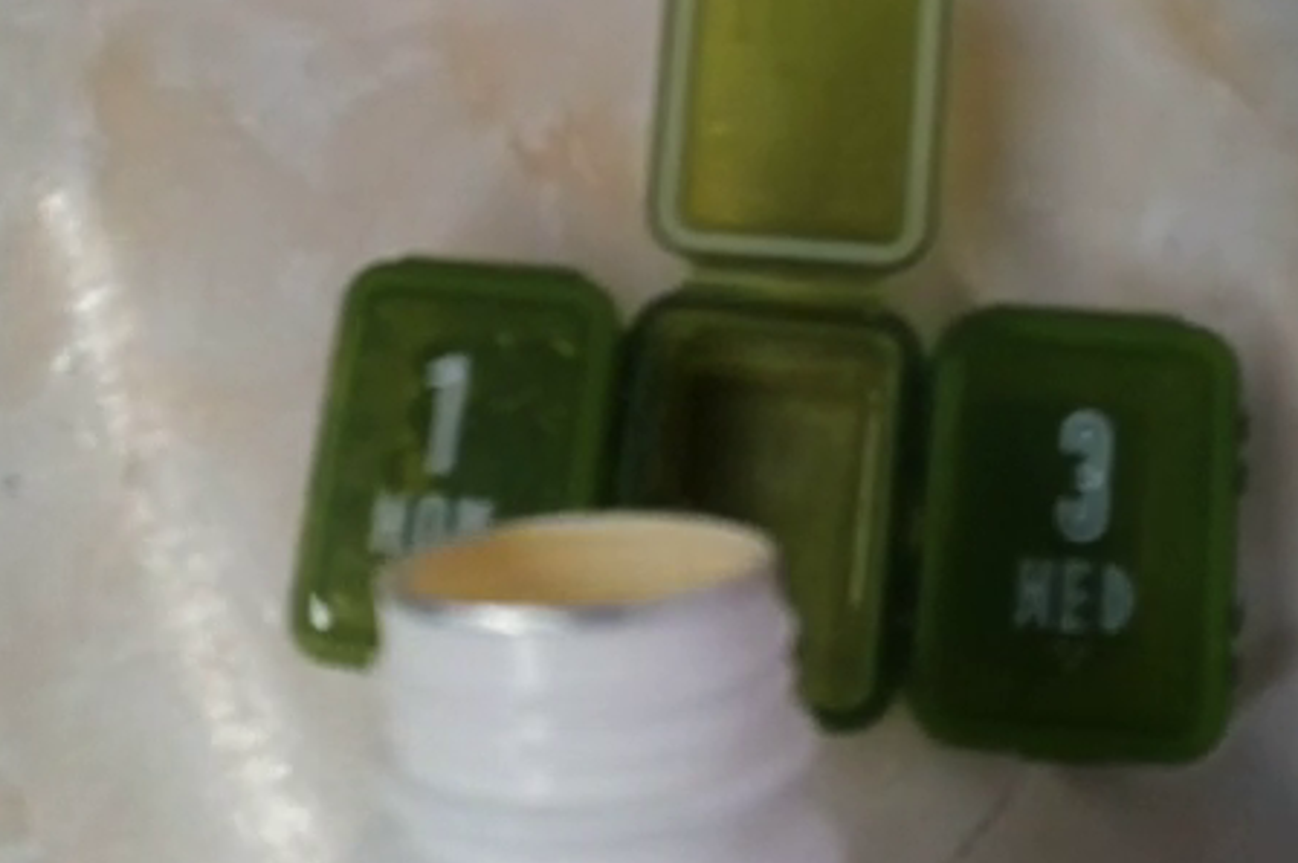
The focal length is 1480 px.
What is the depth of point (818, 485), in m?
0.154
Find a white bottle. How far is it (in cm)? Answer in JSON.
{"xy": [601, 739], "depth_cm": 7.1}
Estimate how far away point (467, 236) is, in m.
0.172
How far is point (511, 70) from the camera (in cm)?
17.8
